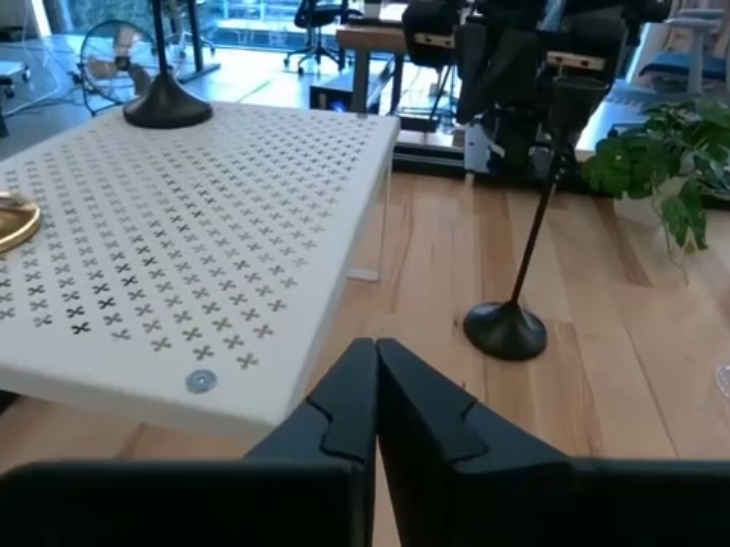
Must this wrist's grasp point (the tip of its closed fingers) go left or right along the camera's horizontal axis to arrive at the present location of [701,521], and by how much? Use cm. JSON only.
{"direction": "right", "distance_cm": 2.2}

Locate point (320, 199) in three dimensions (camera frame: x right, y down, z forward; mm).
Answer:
(-26, -42, 279)

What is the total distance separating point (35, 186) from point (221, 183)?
10.7 centimetres

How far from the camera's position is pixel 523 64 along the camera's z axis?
0.418 meters

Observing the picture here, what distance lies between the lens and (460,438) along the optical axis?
2.53 inches

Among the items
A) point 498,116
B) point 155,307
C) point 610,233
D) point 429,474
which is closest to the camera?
point 429,474

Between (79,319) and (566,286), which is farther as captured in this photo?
(566,286)

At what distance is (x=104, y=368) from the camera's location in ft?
0.525

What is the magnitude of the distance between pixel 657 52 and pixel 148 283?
4.410m

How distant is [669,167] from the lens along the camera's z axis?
0.574 m

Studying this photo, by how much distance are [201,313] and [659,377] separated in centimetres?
38.1

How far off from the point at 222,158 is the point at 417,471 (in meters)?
0.290

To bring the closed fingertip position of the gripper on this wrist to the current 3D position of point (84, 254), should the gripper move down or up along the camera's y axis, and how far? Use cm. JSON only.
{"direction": "up", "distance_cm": 2.9}

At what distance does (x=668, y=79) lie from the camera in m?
3.474

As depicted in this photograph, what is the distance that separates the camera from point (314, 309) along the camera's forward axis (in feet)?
0.642

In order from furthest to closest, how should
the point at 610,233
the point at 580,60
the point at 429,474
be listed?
the point at 610,233 > the point at 580,60 > the point at 429,474

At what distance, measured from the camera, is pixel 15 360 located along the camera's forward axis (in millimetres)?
160

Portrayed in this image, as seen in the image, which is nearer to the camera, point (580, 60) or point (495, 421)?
point (495, 421)

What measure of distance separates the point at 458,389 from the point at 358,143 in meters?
0.303

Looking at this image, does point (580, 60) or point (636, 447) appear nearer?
point (636, 447)

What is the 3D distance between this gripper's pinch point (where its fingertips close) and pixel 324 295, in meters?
0.097

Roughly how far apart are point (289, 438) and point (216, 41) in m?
5.291

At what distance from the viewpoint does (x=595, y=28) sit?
15.38 inches

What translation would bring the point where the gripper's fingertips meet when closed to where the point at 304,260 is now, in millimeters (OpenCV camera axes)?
(-30, -26, 115)

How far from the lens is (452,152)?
769 mm

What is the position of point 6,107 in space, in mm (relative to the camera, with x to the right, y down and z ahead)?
(-2590, -1206, 3368)

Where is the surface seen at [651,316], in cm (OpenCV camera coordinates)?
(26.8, 4.1, 47.7)
